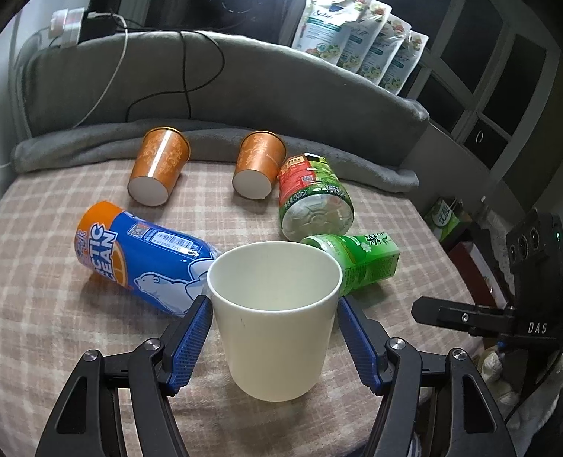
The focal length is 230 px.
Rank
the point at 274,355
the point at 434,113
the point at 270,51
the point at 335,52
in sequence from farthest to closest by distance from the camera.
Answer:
1. the point at 434,113
2. the point at 335,52
3. the point at 270,51
4. the point at 274,355

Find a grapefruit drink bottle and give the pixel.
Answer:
(313, 200)

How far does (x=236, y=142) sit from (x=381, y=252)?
0.248m

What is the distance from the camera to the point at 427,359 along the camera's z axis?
65 mm

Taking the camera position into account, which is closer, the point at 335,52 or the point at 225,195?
the point at 225,195

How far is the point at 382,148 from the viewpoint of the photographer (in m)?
0.446

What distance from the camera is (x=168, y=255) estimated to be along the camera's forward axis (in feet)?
0.457

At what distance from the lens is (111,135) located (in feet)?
0.816

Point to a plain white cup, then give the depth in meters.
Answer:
(276, 319), 0.088 meters

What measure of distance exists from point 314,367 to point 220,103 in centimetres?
35.0

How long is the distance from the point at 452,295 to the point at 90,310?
1.599ft

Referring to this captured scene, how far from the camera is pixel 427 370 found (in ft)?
0.196

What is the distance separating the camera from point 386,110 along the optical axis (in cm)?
37.2

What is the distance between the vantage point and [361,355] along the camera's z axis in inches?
3.04

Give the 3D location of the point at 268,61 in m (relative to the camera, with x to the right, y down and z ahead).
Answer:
(-0.016, -0.246, 0.272)

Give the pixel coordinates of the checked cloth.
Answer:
[38, 308]

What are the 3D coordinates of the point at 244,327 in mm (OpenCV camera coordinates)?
(-16, 43, 92)

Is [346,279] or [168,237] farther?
[346,279]

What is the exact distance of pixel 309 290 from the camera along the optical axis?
0.464 feet

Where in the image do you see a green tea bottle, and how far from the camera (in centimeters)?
(358, 260), 19.9 centimeters

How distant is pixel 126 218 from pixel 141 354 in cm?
12.7
